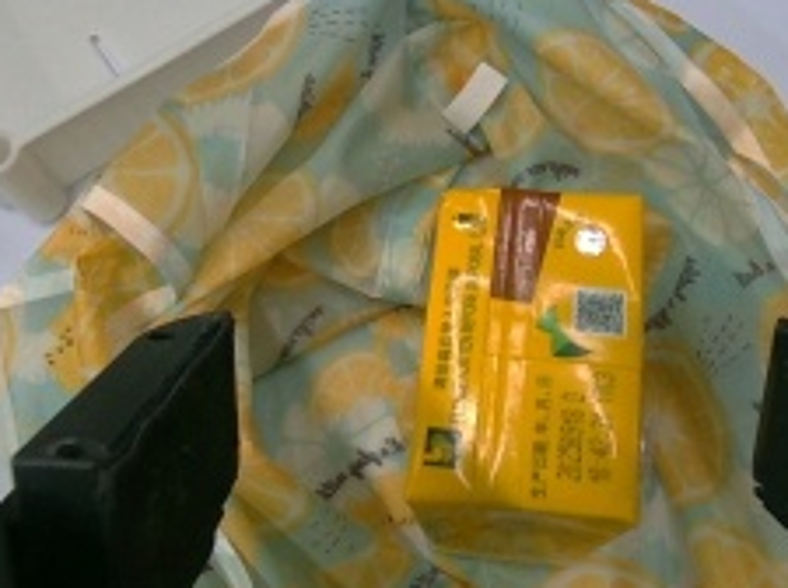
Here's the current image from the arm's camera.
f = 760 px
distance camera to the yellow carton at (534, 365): 13.9 centimetres
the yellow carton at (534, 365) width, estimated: 3.9 centimetres
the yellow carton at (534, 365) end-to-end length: 6.2 centimetres
